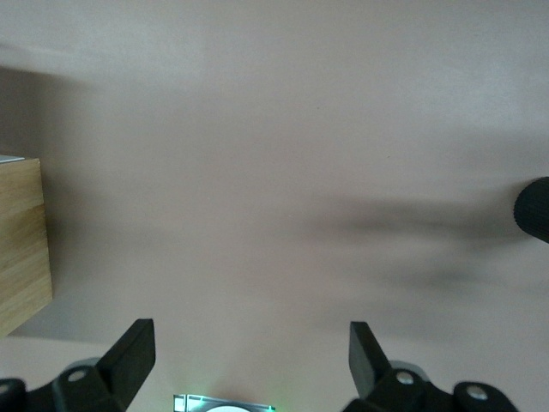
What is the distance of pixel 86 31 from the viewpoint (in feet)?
1.55

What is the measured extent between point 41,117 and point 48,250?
22.3 centimetres

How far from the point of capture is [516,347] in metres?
0.57

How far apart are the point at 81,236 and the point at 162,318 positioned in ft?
0.65

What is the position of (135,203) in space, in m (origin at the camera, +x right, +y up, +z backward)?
(-0.230, 0.006, -0.537)

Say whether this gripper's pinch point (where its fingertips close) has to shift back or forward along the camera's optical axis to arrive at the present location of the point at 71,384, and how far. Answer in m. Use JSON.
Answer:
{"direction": "back", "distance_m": 0.064}

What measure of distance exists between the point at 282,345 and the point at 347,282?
0.548 feet

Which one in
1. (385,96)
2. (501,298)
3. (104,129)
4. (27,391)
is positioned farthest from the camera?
(501,298)

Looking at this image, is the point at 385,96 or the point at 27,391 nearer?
the point at 27,391

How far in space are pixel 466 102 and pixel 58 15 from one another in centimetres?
59.3

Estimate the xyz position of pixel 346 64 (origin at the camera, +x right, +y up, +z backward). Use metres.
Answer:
(0.099, 0.201, -0.466)

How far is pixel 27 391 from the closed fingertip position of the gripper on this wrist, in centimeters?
9.0

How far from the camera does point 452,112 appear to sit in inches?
18.70

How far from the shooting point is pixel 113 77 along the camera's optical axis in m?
0.49

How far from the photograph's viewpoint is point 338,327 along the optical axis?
22.70 inches

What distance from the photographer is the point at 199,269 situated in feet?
1.84

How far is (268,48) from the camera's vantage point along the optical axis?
1.526 feet

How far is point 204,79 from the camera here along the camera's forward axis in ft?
1.58

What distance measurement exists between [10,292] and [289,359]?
1.508ft

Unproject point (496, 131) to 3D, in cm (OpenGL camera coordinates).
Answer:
(32.0, 11.0, -47.9)

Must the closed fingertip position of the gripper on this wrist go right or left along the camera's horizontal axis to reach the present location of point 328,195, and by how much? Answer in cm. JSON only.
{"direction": "right", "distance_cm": 9.2}

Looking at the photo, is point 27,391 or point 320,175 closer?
point 27,391

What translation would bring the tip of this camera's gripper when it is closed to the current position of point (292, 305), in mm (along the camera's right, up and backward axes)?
(37, -110, -407)

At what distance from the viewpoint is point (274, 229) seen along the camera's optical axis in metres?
0.54

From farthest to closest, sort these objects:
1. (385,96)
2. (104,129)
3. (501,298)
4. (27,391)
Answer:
(501,298)
(104,129)
(385,96)
(27,391)

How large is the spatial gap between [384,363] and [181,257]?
19.15 inches

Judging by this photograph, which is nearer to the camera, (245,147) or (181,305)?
(245,147)
